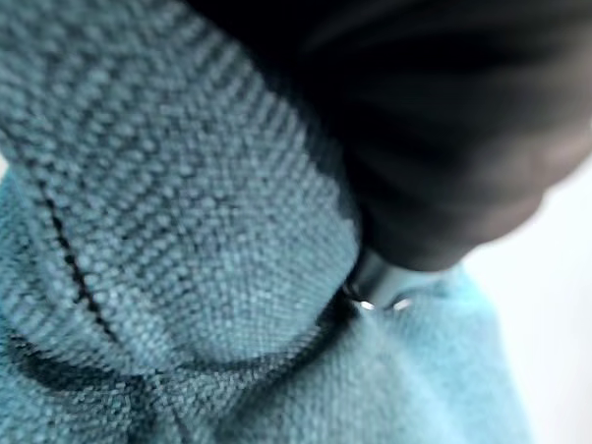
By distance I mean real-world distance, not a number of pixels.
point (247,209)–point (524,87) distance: 2.0 inches
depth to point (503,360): 4.8 inches
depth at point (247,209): 2.5 inches
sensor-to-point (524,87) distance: 1.8 inches
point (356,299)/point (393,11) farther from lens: point (356,299)
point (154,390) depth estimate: 2.6 inches
